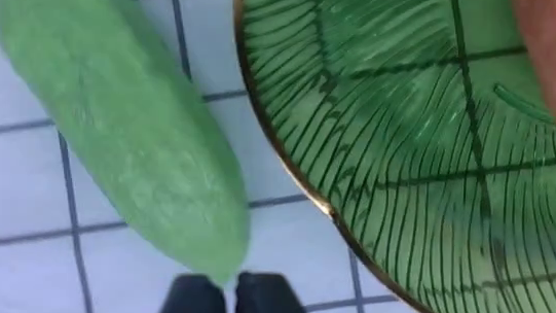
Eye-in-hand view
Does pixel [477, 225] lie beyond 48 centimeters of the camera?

Nope

